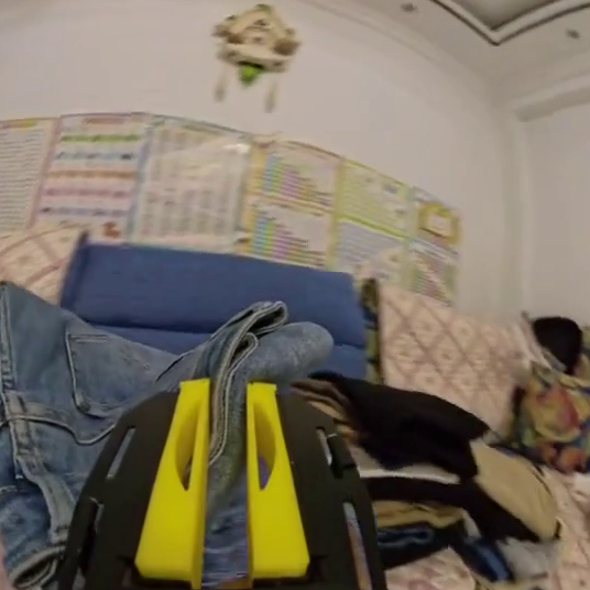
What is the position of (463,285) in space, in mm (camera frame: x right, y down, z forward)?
(1070, -115, 1883)

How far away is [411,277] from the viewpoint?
1724mm

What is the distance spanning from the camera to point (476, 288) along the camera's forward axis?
1927 mm

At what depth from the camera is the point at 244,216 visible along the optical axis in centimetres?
141.6

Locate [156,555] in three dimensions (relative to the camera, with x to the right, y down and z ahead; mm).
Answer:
(-28, 53, 44)

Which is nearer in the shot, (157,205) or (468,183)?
(157,205)

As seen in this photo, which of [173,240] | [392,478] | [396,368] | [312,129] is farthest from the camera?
[312,129]

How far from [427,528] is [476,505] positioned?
0.13 m

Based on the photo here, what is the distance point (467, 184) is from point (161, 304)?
80.09 inches

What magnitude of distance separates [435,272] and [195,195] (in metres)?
1.35

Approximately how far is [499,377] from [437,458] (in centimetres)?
121.8

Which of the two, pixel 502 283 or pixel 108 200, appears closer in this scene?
pixel 108 200

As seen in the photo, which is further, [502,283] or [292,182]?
[502,283]

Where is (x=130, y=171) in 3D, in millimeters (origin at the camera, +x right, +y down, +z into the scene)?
(-693, -596, 1253)

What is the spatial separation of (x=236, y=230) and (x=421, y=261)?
1.04 m

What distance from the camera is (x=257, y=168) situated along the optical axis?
1.44m

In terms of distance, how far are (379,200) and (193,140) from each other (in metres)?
0.96

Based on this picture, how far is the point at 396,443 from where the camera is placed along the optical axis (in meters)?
0.41

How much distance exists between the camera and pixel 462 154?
1936 mm

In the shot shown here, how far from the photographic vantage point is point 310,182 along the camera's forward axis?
5.028ft

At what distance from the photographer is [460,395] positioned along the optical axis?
1213 mm

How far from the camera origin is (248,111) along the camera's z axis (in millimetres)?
1438

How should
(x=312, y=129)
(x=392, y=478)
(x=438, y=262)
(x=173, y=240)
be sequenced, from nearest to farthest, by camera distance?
(x=392, y=478) < (x=173, y=240) < (x=312, y=129) < (x=438, y=262)
